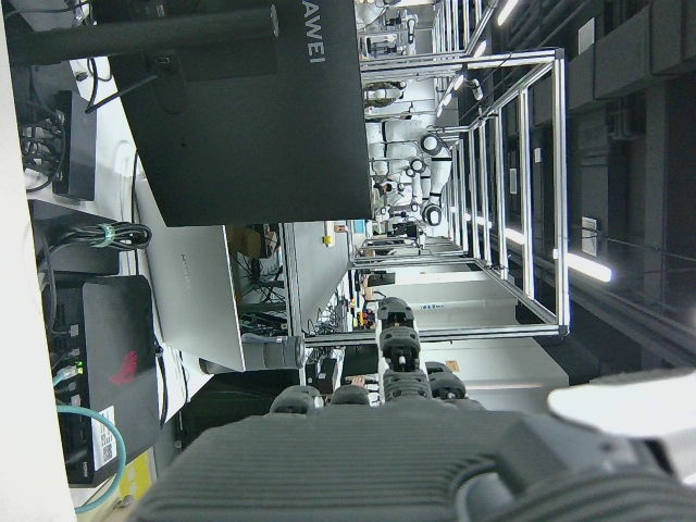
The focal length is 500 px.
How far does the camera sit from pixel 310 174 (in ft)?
2.240

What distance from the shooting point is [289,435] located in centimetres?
9.8

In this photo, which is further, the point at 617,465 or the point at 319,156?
the point at 319,156

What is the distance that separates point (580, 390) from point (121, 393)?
0.733 m

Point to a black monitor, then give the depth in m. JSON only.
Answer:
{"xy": [251, 108], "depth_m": 0.642}

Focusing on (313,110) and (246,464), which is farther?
(313,110)

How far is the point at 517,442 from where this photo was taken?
0.076 metres

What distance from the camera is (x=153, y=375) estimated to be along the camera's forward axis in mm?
796

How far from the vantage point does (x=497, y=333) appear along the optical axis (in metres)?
2.090

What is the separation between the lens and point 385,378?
7.69 inches

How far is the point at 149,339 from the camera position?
30.90 inches

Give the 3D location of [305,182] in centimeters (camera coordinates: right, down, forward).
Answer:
(-6.1, -11.3, 69.1)

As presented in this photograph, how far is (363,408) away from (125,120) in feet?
2.890

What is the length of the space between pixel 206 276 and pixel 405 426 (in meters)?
0.771

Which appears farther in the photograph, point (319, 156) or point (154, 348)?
point (154, 348)

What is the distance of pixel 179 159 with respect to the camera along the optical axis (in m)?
0.698

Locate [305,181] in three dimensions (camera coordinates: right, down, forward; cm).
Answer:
(-6.1, -11.4, 69.0)

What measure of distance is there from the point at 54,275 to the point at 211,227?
24.9cm
